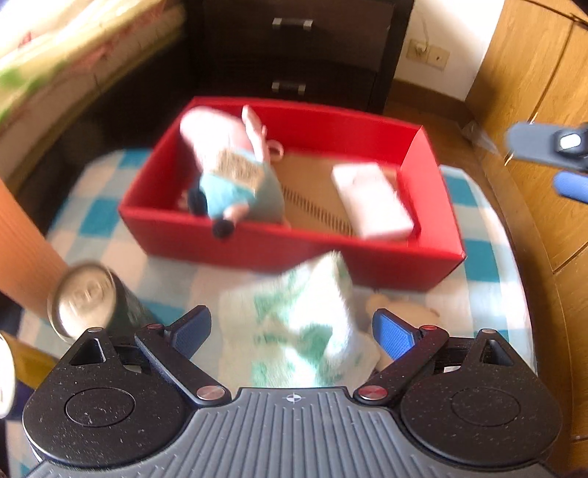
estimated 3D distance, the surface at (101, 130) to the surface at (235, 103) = 26.3 centimeters.
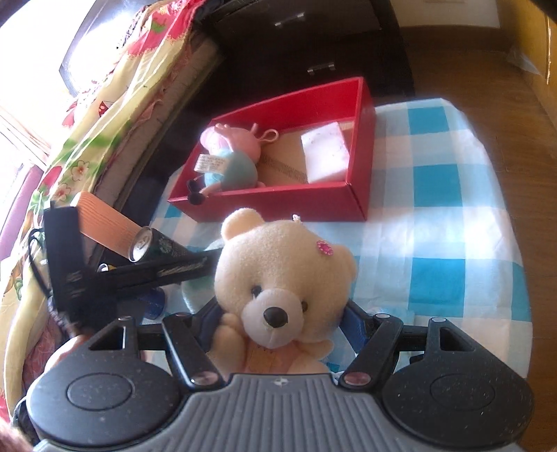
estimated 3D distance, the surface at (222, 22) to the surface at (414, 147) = 69.4 centimeters.
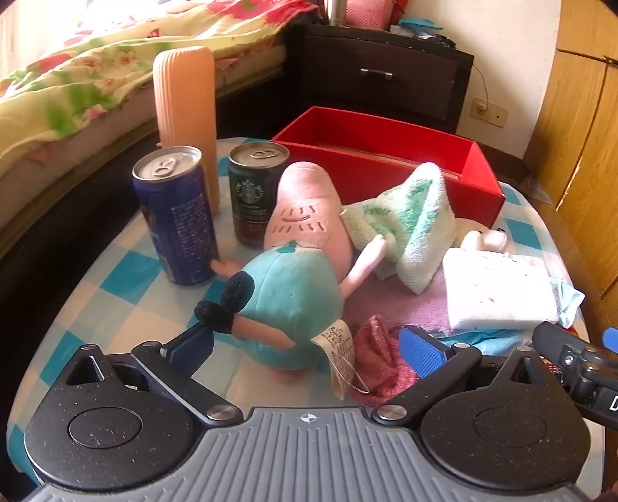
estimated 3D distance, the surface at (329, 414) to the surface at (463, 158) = 48.2 centimeters.
